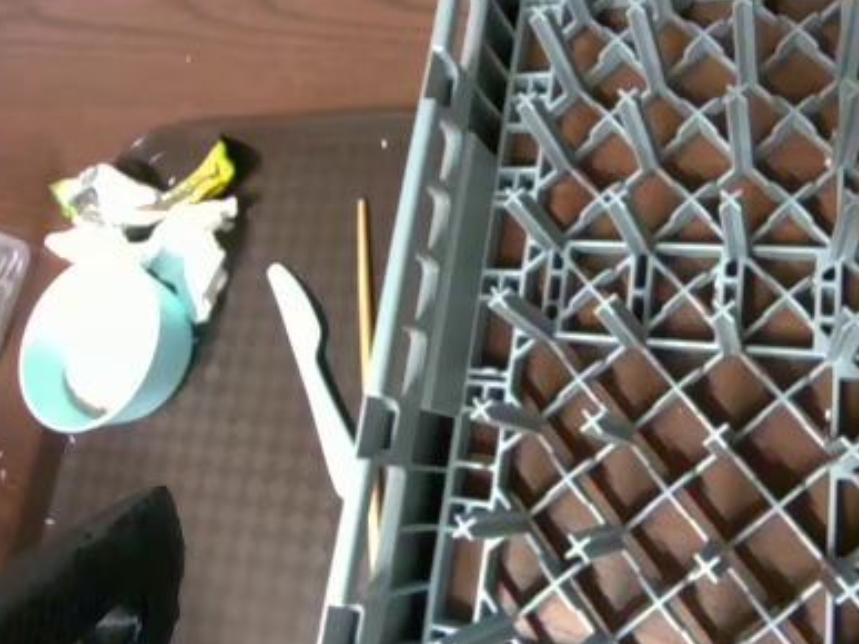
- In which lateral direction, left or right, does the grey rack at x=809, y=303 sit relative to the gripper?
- I'd say right.
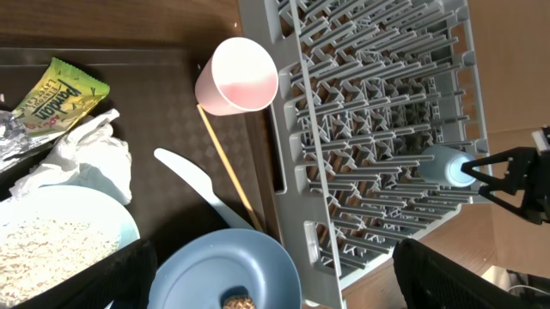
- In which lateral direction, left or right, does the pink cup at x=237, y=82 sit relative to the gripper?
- I'd say left.
